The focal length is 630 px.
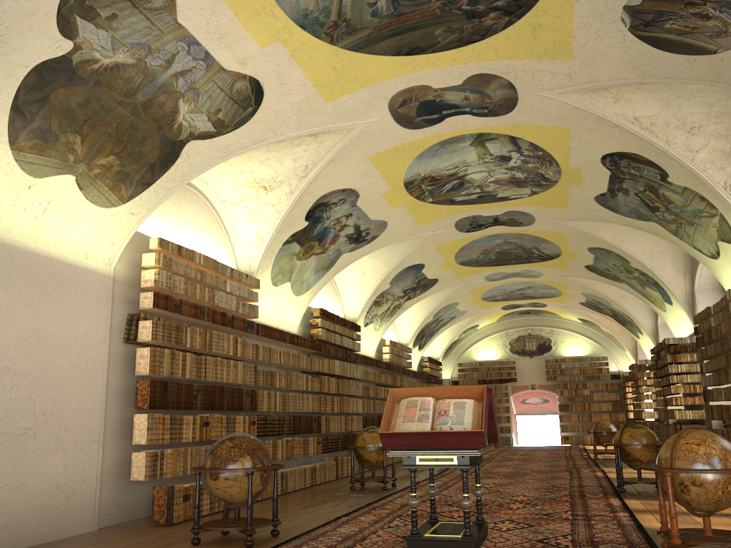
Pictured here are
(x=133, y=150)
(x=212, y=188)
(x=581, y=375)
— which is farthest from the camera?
(x=581, y=375)

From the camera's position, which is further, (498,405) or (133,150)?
(498,405)

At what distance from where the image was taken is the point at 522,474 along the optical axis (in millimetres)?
17398

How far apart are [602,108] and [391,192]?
227 inches

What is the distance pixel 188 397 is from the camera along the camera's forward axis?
1149cm

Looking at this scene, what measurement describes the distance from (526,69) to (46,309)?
8552 mm

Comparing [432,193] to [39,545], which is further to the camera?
[432,193]

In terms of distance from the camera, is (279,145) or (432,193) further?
(432,193)

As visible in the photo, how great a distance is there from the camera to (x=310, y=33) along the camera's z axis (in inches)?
376

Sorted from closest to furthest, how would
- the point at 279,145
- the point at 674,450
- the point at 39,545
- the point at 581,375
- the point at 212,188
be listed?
the point at 674,450
the point at 39,545
the point at 279,145
the point at 212,188
the point at 581,375

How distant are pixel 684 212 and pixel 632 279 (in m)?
8.22

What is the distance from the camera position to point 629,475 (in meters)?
16.8

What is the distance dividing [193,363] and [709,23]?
9.70 m

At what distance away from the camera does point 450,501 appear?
12139mm

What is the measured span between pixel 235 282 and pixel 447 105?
5848mm

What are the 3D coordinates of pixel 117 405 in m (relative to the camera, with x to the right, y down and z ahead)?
(-4.15, 1.99, 10.60)

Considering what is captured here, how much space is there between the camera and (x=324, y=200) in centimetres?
1481

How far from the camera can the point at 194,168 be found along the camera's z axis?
11.2 metres

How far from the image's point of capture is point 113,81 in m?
8.73

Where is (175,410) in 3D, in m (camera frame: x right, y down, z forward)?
(-3.66, 2.39, 12.17)

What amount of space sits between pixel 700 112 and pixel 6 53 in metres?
10.8

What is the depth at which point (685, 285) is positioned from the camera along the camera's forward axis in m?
19.3

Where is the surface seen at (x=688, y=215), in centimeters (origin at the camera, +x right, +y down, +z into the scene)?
(710, -157, 1392)
